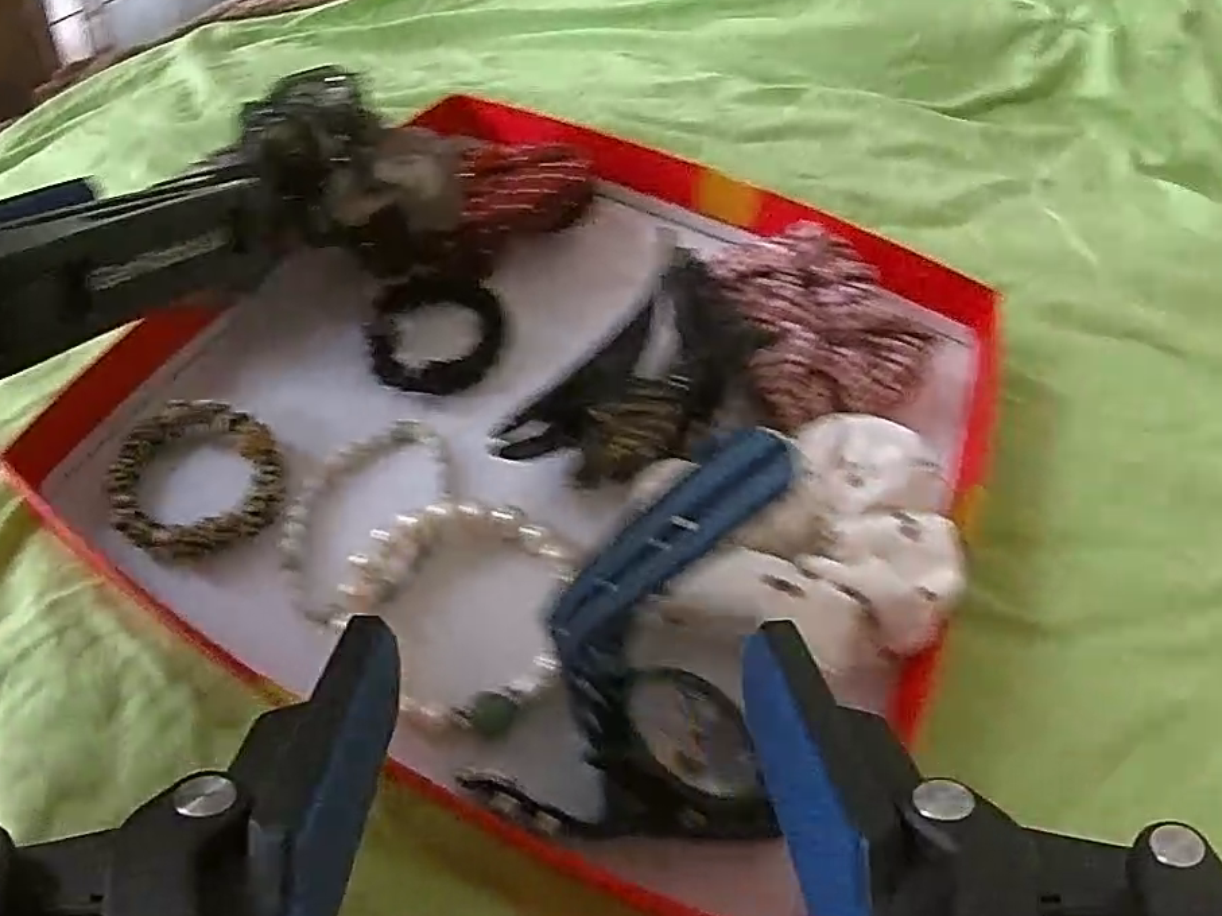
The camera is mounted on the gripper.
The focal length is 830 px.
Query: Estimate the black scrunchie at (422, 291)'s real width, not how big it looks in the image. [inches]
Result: About 2 inches, judging by the image.
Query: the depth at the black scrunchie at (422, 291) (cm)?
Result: That's 30 centimetres.
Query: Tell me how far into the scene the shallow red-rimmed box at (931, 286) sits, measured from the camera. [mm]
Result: Approximately 316 millimetres.
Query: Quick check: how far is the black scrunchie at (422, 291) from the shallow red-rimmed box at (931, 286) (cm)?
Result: Straight line: 20 centimetres.
